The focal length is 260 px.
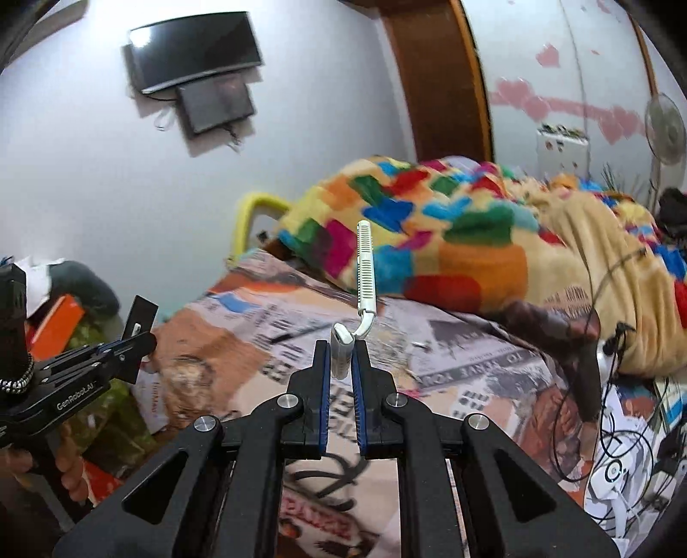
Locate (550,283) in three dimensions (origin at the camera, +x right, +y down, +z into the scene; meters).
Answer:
(0.392, -0.001, 0.365)

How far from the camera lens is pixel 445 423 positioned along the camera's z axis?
0.067 m

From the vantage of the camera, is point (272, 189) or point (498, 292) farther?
point (272, 189)

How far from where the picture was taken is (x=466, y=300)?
46.0 centimetres

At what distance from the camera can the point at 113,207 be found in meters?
0.836

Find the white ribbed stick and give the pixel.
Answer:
[366, 271]

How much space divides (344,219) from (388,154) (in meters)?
1.998

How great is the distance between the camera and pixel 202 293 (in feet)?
4.271

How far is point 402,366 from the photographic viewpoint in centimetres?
38.8

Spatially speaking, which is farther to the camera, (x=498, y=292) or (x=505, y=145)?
(x=505, y=145)

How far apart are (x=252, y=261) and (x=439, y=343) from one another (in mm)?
641

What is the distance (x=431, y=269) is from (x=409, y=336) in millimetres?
158

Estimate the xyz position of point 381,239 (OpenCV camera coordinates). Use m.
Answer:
(0.124, -0.120, 0.700)

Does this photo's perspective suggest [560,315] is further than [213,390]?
No

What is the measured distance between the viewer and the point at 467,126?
2028 millimetres

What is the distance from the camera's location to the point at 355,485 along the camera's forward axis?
0.851ft

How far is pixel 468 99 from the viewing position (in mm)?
1833

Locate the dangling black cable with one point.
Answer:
[594,301]

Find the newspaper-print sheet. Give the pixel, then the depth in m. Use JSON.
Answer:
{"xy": [451, 365], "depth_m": 0.363}

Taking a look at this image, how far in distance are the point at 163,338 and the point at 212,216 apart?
90.0cm
